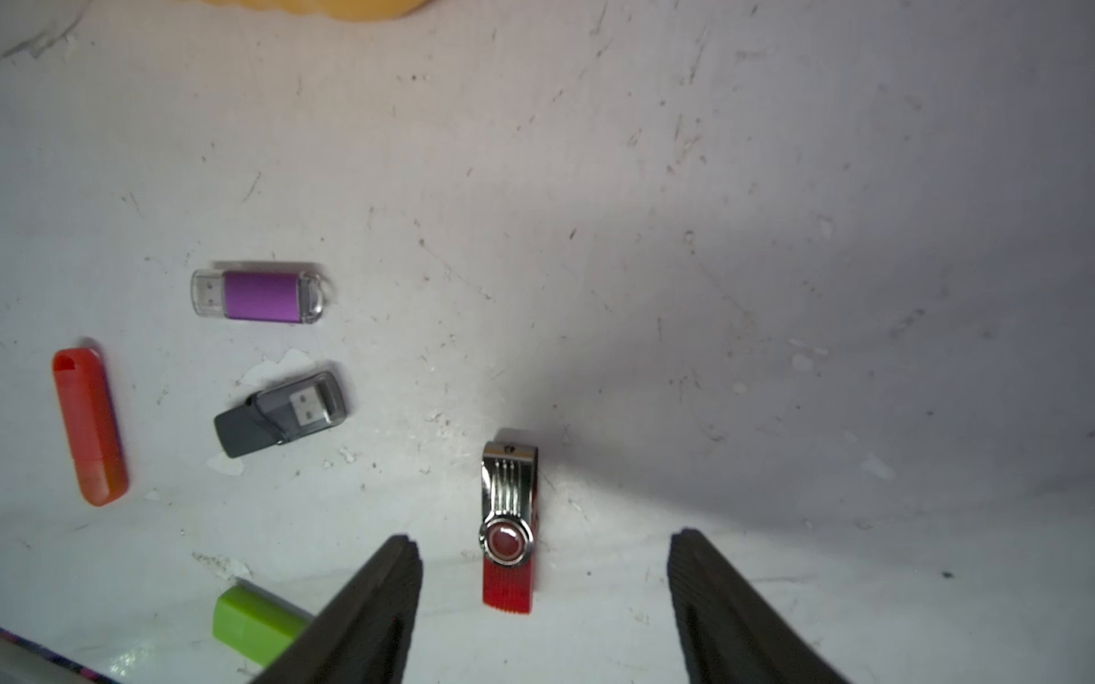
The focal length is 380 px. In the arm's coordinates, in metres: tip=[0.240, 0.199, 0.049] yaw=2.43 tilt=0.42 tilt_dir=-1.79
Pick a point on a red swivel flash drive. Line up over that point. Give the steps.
Red swivel flash drive: pixel (509, 520)
Going straight down, the gripper lands at: (566, 482)
Gap right in the image ≈ -0.019 m
Gap up in the image ≈ -0.011 m
Image right, in the arm's axes = (cos(yaw), sin(yaw)) = (cos(2.43), sin(2.43)) = (-0.757, 0.653)
Image up, in the arm's axes = (-sin(yaw), cos(yaw)) = (-0.653, -0.757)
Move = gap right × image right + gap up × image up = -0.019 × (-0.757, 0.653) + (-0.011) × (-0.653, -0.757) = (0.022, -0.004) m
New position = tip + move = (0.240, 0.199) + (0.022, -0.004) = (0.262, 0.195) m
Distance to move = √(0.022² + (-0.004)²) = 0.022 m
Lined up before moving (within 0.02 m)? 0.022 ≥ 0.02, so no
